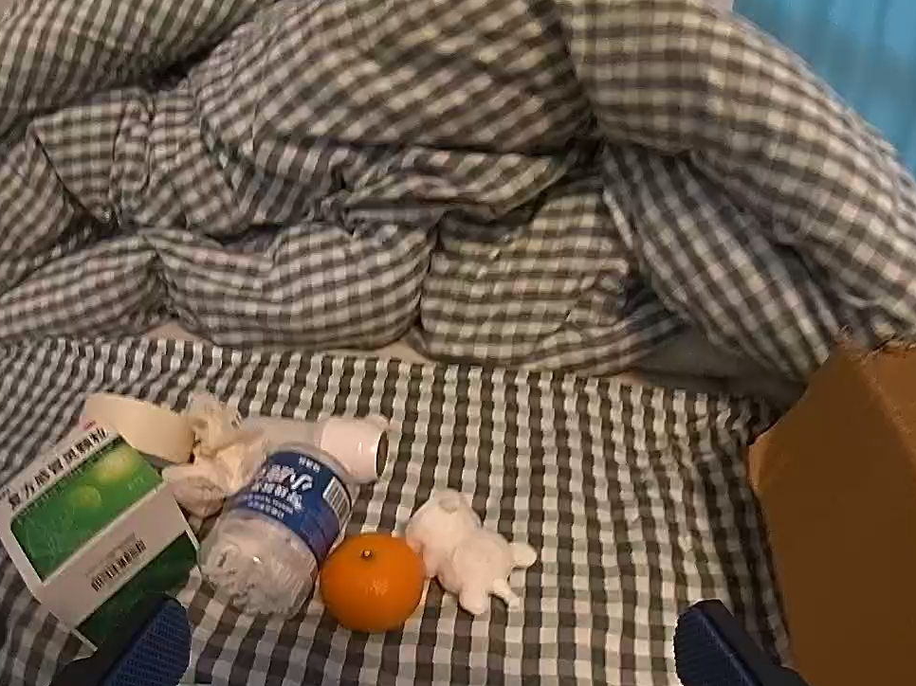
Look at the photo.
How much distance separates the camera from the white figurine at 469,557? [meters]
0.316 meters

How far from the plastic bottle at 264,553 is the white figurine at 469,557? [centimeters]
11.0 centimeters

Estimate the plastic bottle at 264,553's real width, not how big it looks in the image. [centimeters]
6.0 centimeters

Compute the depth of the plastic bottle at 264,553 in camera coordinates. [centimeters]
28.5 centimeters

